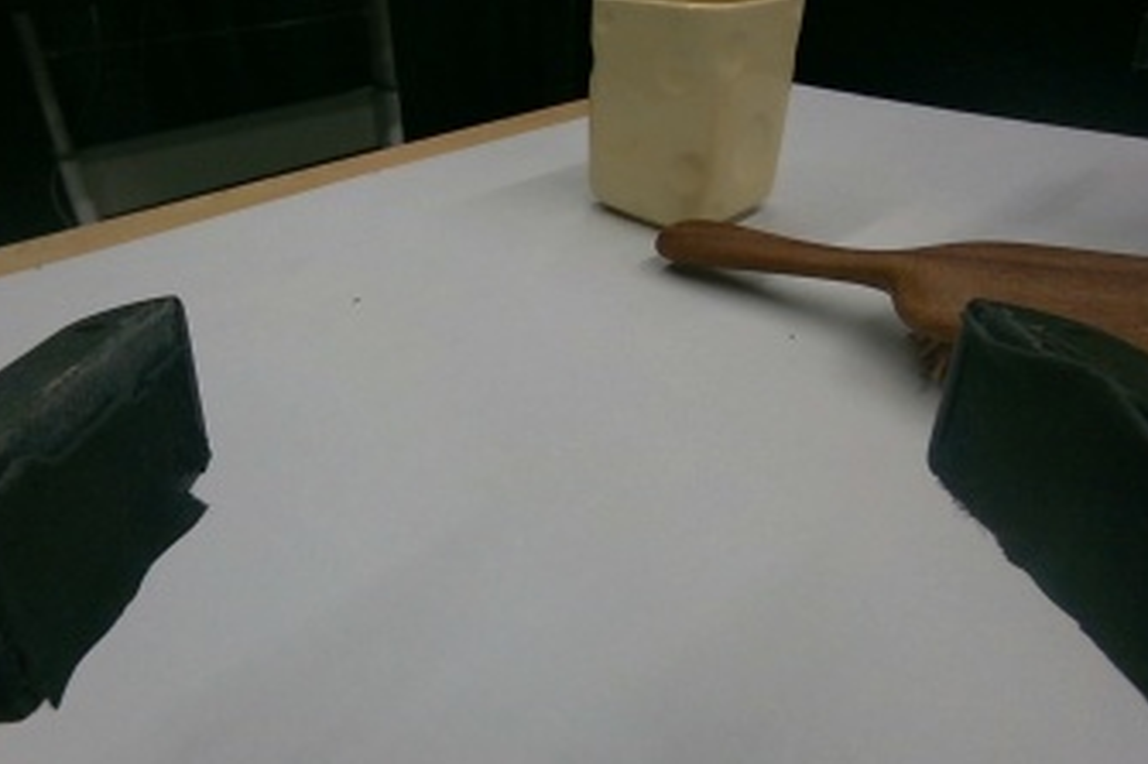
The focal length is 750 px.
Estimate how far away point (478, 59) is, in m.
2.18
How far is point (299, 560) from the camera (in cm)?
20.4
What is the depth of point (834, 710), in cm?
16.4
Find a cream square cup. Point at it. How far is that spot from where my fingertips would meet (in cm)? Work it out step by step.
Where the fingertips would meet: pixel (547, 320), depth ≈ 10.8 cm
Cream square cup: pixel (693, 39), depth ≈ 33.1 cm
Ahead = object depth - fingertip depth = 33.1 - 10.8 = 22.3 cm
Right of the fingertips ≈ 7.5 cm
Down from the fingertips ≈ -13.6 cm
Distance = √(ahead² + right² + down²) = √(22.3² + 7.5² + (-13.6)²) = 27.2 cm
